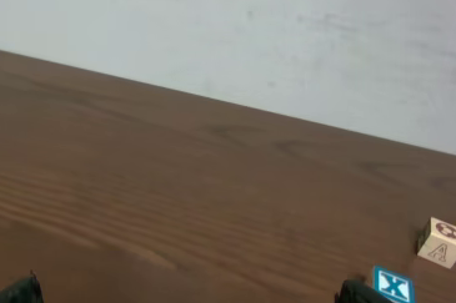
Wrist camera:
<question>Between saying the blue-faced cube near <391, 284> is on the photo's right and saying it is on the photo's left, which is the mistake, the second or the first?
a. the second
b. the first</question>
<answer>a.</answer>
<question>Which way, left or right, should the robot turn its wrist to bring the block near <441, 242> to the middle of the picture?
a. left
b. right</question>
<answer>b.</answer>
